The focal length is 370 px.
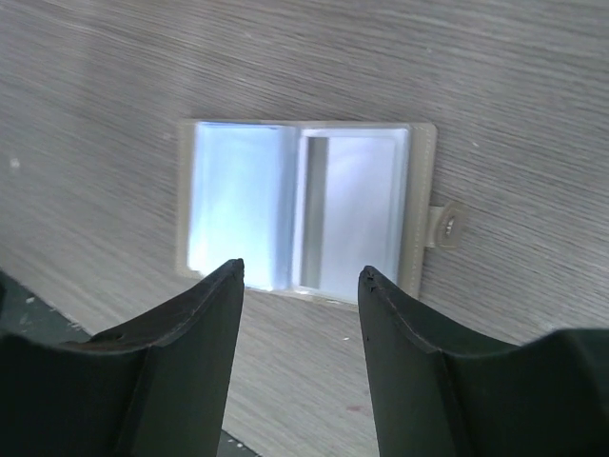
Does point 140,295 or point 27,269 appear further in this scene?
point 27,269

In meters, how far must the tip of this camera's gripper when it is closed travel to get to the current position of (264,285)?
0.080

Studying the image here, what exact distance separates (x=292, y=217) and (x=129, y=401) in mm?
162

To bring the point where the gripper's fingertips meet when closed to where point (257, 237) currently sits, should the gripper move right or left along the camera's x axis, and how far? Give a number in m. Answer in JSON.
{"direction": "left", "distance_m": 0.026}

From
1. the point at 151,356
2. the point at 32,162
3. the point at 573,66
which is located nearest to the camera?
the point at 151,356

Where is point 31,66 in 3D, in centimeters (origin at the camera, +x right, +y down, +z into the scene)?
(-21.9, -12.9, 29.5)

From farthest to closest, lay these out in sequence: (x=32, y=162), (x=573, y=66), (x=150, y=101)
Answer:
(x=32, y=162) > (x=150, y=101) > (x=573, y=66)

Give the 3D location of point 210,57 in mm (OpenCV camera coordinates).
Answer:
(-60, -107, 233)

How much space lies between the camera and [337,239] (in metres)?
0.207

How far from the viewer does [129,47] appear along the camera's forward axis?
256 mm

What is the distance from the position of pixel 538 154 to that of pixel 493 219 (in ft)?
0.116

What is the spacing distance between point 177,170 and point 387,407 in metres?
0.206

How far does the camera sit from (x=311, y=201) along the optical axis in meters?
0.210

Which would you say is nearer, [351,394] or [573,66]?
[573,66]

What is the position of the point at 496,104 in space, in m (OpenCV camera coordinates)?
(0.091, -0.059, 0.177)

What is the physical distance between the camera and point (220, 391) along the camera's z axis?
0.113 metres

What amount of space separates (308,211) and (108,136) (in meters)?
0.169

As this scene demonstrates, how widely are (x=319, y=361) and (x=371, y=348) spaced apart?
0.113 metres

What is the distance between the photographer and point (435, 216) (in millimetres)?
192

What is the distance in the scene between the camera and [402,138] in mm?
191

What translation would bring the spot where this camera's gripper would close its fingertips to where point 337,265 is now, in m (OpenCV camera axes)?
(0.020, 0.003, 0.058)

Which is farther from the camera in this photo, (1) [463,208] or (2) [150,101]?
(2) [150,101]

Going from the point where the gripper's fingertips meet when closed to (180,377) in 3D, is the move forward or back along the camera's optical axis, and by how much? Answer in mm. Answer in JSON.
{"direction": "back", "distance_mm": 72}

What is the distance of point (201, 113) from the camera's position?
239 millimetres

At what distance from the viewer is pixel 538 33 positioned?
0.168m

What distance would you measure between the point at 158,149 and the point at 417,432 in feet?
0.784

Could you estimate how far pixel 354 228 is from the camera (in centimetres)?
20.3
